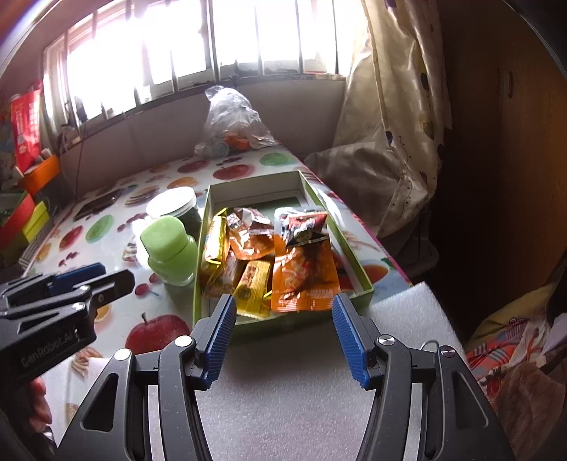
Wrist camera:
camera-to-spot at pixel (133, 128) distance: 0.523 metres.
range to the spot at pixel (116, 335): 0.172 metres.
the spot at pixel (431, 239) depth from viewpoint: 0.681 metres.
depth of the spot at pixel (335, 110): 0.664 metres.
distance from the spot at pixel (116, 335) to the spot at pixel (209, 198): 0.229 metres.
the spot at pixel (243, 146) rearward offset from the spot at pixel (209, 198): 0.245 metres.
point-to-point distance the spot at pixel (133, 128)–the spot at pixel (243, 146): 0.398 metres.
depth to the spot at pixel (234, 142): 0.540 metres.
